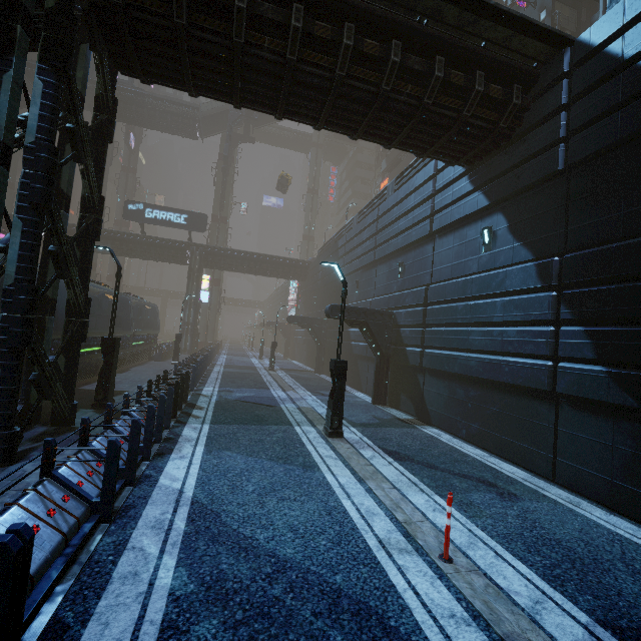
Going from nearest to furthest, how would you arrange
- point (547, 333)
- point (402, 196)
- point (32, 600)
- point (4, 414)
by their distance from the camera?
point (32, 600) → point (4, 414) → point (547, 333) → point (402, 196)

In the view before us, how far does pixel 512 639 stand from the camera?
3.56m

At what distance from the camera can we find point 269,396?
1630cm

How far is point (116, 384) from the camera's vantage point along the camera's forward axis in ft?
51.6

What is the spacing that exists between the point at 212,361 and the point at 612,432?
2887cm

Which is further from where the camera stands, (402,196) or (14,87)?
(402,196)

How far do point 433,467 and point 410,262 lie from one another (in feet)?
34.3

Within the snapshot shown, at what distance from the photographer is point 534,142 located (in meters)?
9.62

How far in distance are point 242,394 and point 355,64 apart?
546 inches

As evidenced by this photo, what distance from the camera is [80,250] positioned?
9.11 m

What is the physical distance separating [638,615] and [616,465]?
3765 millimetres

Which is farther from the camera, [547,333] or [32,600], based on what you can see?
[547,333]

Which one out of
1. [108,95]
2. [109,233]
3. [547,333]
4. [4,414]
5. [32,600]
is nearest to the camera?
[32,600]

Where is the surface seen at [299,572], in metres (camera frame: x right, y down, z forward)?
(-0.28, 3.38, 4.30)

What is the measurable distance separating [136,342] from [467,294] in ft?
73.3

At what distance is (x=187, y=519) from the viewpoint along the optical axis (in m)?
5.25

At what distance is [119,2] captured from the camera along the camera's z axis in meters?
7.21

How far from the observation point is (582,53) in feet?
27.8

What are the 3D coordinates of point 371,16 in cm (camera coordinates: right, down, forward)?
(130, -782, 824)

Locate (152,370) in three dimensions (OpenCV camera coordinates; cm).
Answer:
(-1126, 333, 2152)

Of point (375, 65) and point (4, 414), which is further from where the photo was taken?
point (375, 65)

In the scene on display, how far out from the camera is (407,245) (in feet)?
54.1

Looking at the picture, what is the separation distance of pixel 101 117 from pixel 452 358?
1369cm
